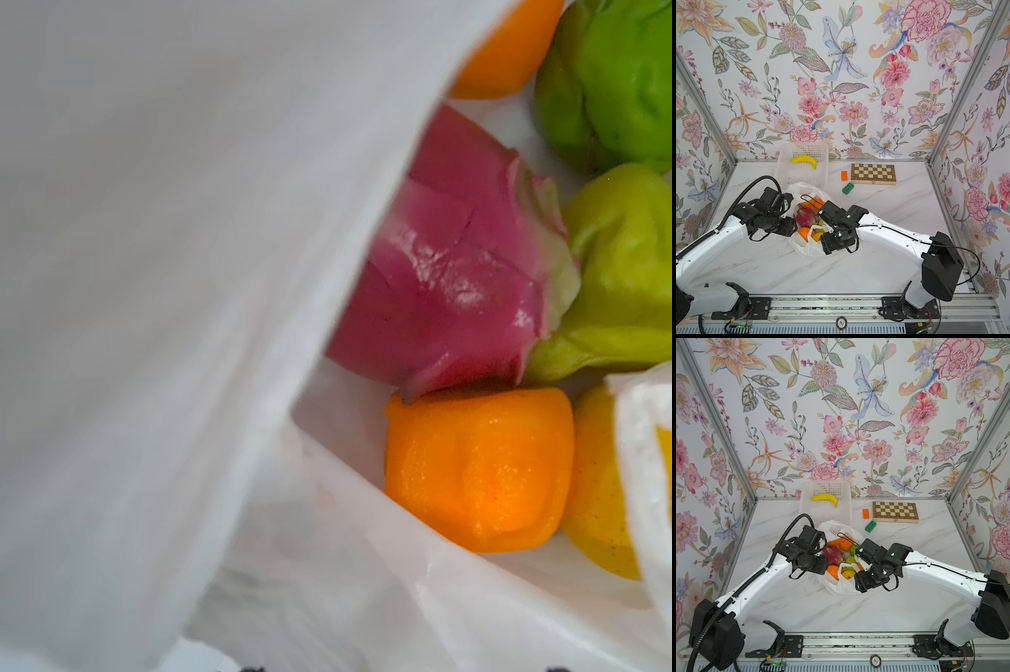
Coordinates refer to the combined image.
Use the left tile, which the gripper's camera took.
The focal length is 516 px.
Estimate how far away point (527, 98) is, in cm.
21.6
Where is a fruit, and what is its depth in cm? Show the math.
Pixel: (476, 468)
Edge pixels: (385, 470), (572, 470)
Apparent size = 572 - 385 = 187 px
Actual size ≈ 6.2 cm
Depth = focal length · actual size / apparent size = 516 · 6.2 / 187 = 17.1 cm
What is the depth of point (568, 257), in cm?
15.2
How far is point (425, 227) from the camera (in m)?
0.14
